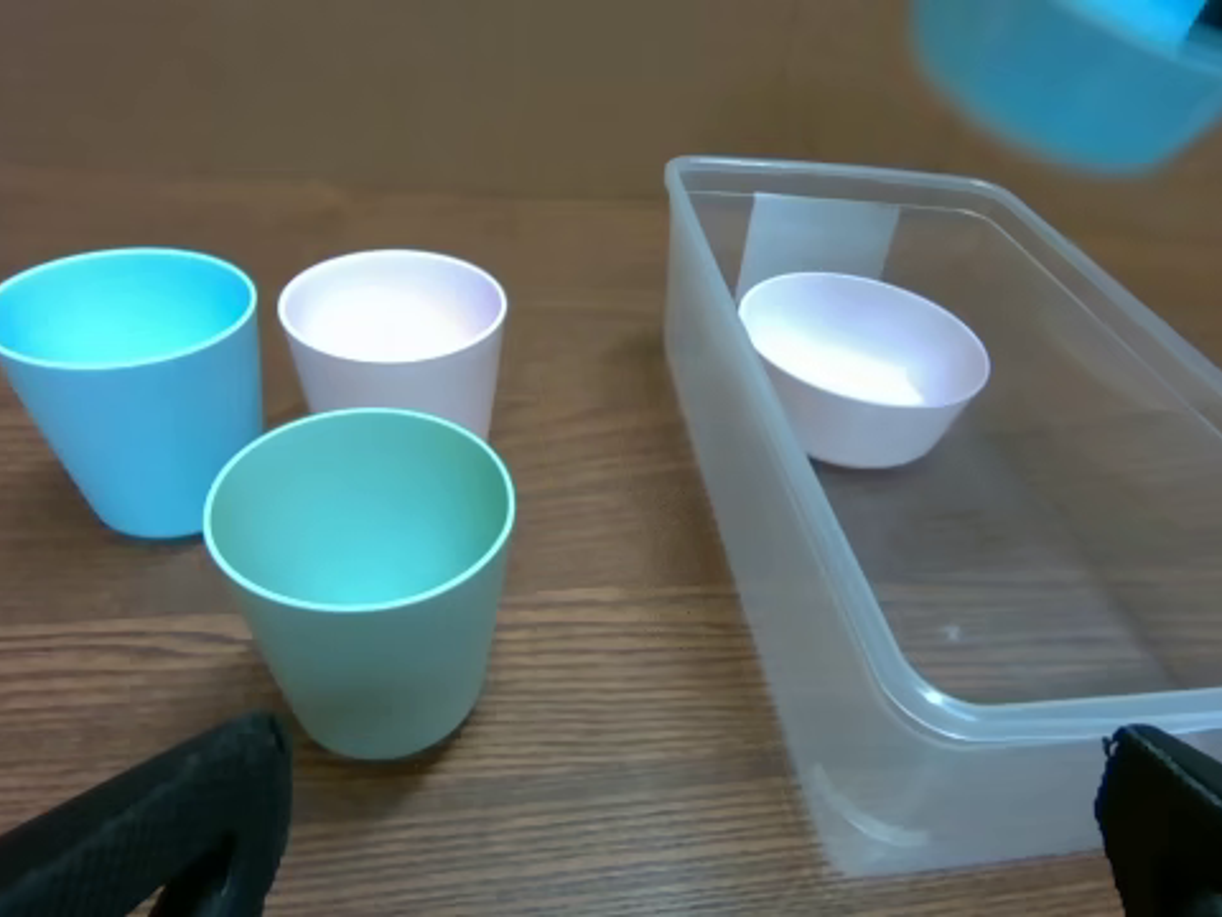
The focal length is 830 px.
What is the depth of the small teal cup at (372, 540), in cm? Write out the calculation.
True span ≈ 10.0 cm
Endpoints: (311, 417), (463, 720)
Apparent span = √((463 − 311)² + (720 − 417)²) = 339 px
Distance from the camera = focal length × true span ÷ apparent span = 830 × 10.0 ÷ 339 = 24.5 cm
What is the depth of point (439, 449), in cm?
24.6
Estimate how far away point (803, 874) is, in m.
0.24
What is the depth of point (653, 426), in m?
0.40
